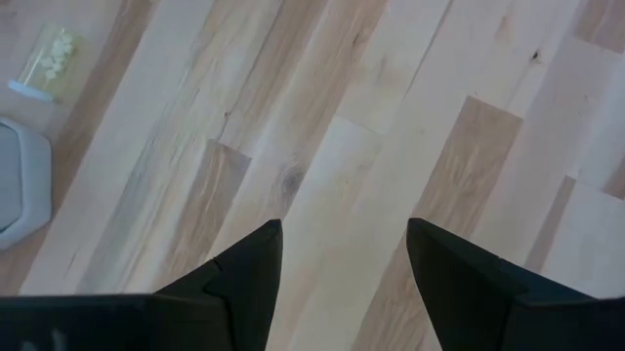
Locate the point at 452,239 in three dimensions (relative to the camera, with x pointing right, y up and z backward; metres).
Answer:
(0.038, -0.017, -0.087)

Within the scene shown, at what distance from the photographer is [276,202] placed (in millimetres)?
249

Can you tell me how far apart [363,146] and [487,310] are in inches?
7.46

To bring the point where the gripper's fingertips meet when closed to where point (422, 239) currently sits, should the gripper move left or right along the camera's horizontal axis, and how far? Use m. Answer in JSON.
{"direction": "right", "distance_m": 0.021}

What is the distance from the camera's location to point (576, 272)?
0.754ft

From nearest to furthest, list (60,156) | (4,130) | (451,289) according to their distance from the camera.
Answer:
(451,289) < (4,130) < (60,156)

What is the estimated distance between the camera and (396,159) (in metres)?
0.244

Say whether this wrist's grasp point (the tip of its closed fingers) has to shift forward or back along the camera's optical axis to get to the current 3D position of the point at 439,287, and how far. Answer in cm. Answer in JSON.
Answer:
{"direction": "back", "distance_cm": 2.6}

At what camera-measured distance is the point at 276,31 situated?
10.06 inches

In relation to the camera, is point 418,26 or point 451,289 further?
point 418,26

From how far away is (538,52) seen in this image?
9.43 inches

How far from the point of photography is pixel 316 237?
0.245 metres

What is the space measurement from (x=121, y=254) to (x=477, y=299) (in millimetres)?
273

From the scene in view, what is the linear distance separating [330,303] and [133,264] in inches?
6.38

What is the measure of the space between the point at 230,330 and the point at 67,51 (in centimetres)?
31.5

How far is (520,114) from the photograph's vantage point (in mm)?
238

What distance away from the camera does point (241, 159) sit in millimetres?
253

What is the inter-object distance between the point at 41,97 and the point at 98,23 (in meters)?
0.079

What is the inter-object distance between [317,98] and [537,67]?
16.9 centimetres

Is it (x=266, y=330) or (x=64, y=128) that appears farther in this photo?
(x=64, y=128)

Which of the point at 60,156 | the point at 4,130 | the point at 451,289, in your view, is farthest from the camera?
the point at 60,156

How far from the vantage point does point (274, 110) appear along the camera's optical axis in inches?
9.95

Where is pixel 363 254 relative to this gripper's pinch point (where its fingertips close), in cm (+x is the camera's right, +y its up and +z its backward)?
(2.7, -3.9, -13.2)

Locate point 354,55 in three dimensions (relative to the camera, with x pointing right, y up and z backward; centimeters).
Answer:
(3.0, 9.8, -25.0)

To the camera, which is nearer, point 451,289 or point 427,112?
point 451,289

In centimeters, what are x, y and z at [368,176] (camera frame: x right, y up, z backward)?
(4.1, 0.1, -24.5)

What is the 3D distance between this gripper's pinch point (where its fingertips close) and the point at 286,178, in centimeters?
14.5
